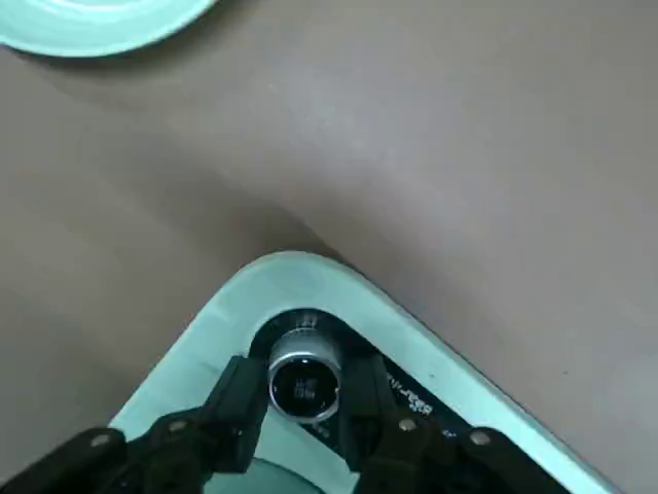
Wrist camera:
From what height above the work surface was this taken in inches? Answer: 8.6 inches.
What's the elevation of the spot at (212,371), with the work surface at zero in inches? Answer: 2.2 inches.
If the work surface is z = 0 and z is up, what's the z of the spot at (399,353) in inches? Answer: 2.2 inches.
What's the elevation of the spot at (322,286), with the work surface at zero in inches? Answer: 2.2 inches.
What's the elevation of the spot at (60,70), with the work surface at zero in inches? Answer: 0.0 inches.
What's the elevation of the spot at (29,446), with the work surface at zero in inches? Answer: 0.0 inches.
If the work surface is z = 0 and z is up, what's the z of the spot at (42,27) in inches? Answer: 0.6 inches.
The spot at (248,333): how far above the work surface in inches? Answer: 2.2 inches.
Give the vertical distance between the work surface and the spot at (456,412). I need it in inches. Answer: 2.2 inches.
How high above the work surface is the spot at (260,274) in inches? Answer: 2.2 inches.
